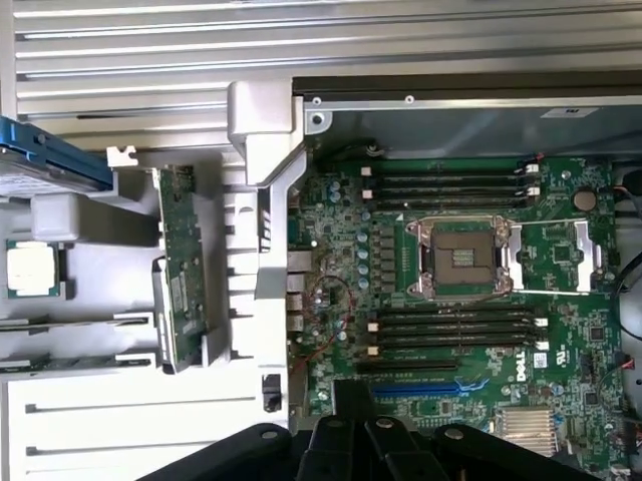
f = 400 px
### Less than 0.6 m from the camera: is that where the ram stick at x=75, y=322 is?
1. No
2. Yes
2.

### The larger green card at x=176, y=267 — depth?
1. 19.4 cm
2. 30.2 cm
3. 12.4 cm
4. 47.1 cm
2.

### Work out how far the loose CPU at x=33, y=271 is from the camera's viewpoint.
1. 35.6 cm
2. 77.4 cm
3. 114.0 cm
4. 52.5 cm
1.

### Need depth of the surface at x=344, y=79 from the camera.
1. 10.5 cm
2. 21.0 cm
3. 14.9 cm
2.

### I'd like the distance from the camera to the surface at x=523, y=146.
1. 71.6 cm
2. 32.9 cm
2.

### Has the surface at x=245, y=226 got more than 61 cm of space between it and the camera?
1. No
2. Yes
1.

